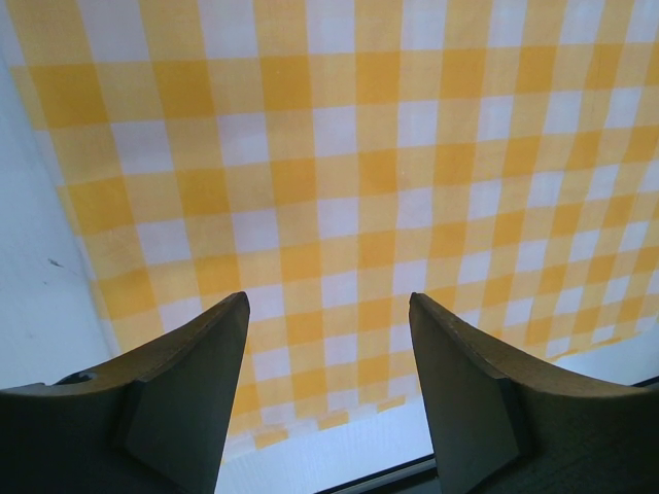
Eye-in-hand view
How far apart are the jaw tips and the cloth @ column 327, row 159?
about 105 millimeters
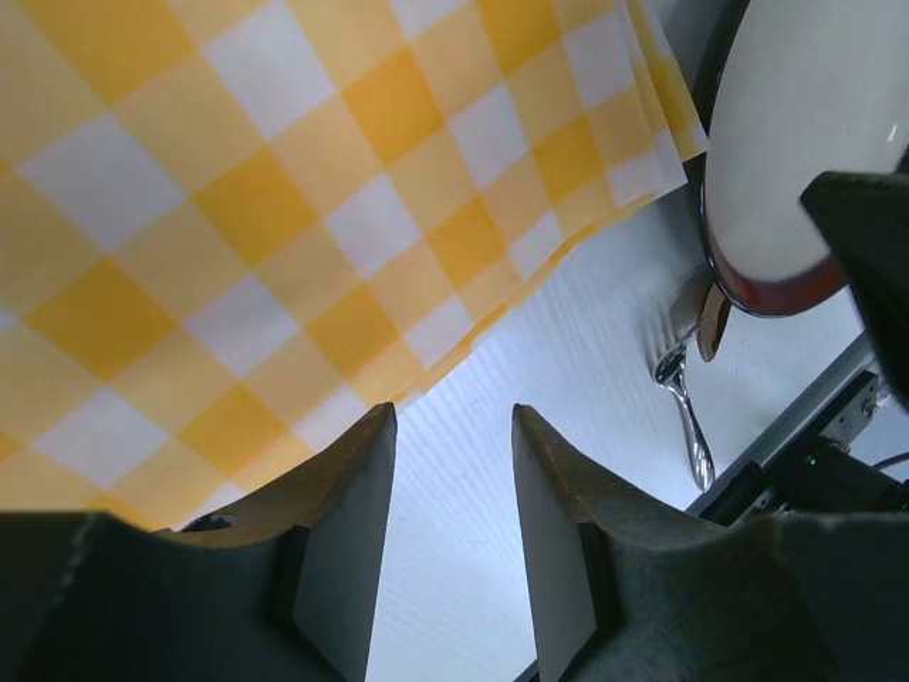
How far apart are the jaw tips and the cloth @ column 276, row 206?
about 77 millimeters
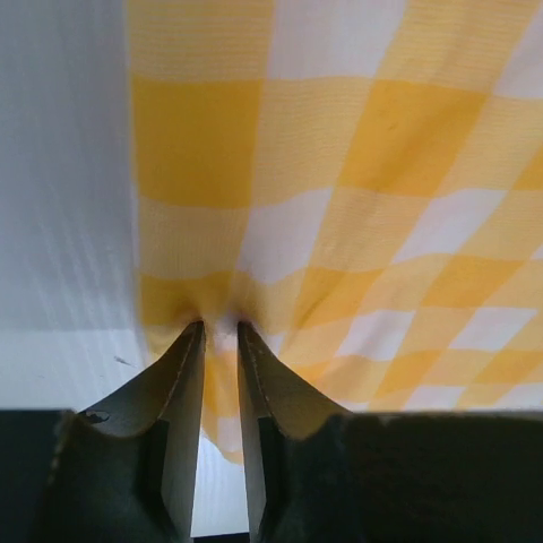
How far apart are the jaw tips and the cloth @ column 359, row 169?
about 71 millimeters
